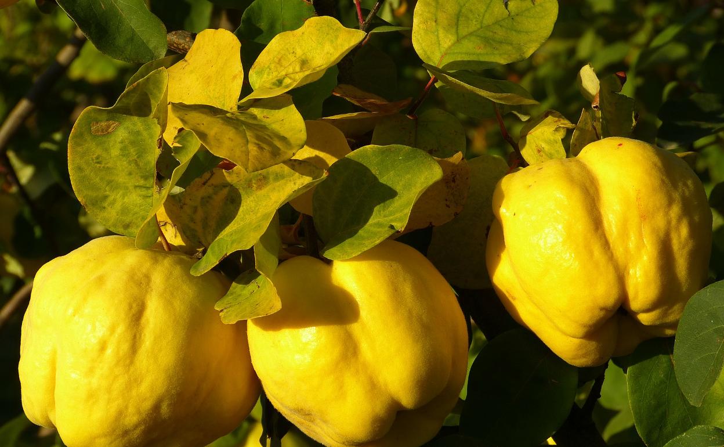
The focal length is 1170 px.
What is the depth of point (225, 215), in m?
0.425
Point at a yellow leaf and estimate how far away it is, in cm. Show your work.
Location: (300, 56)
Edges: (245, 98), (359, 31)
Apparent size = √((359 - 245)² + (98 - 31)²) = 132 px
Actual size ≈ 4.8 cm
Depth = focal length × actual size / apparent size = 1170 × 4.8 / 132 = 42.5 cm
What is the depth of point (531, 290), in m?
0.428
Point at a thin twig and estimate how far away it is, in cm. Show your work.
Location: (508, 136)
Edges: (495, 104), (524, 166)
Apparent size = √((524 - 495)² + (166 - 104)²) = 68 px
Actual size ≈ 2.9 cm
Depth = focal length × actual size / apparent size = 1170 × 2.9 / 68 = 49.9 cm
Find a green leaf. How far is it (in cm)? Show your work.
Location: (120, 155)
Edges: (102, 224), (152, 72)
Apparent size = √((152 - 102)² + (224 - 72)²) = 160 px
Actual size ≈ 5.8 cm
Depth = focal length × actual size / apparent size = 1170 × 5.8 / 160 = 42.4 cm
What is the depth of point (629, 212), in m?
0.417
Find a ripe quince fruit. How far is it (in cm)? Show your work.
Location: (131, 351)
Edges: (28, 308), (256, 399)
Apparent size = √((256 - 28)² + (399 - 308)²) = 245 px
Actual size ≈ 8.6 cm
Depth = focal length × actual size / apparent size = 1170 × 8.6 / 245 = 41.1 cm
